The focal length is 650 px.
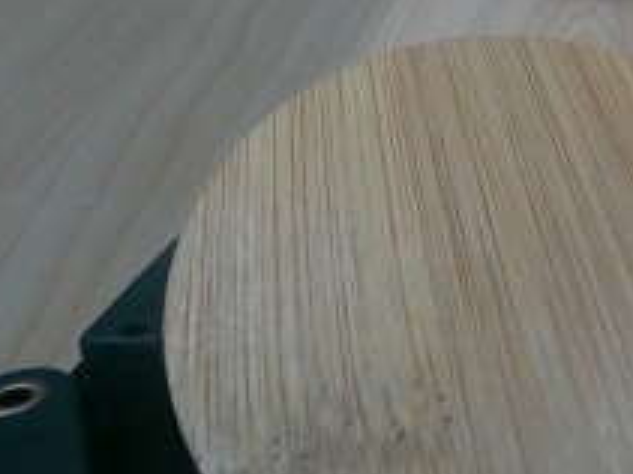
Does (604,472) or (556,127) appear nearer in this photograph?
(604,472)

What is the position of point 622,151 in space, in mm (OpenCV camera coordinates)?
(38, -10, 75)

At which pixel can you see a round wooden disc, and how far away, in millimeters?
[526, 307], 66 millimeters

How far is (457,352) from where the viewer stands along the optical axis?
0.065 metres

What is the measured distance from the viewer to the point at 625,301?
65mm

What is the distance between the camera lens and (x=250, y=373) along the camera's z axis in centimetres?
6.7

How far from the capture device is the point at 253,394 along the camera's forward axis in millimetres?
66

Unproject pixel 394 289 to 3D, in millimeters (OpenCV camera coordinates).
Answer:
(9, 6, 70)

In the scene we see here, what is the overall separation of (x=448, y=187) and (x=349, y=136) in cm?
1.5

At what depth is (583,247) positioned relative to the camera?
0.069 metres

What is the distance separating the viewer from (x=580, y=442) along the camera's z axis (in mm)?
58

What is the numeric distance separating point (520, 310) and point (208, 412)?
33mm

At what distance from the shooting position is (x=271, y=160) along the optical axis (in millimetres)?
82

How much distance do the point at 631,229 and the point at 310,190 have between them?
38 millimetres

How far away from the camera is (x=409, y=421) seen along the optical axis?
62mm

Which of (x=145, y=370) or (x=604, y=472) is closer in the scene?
(x=604, y=472)

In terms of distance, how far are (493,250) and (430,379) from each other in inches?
0.65
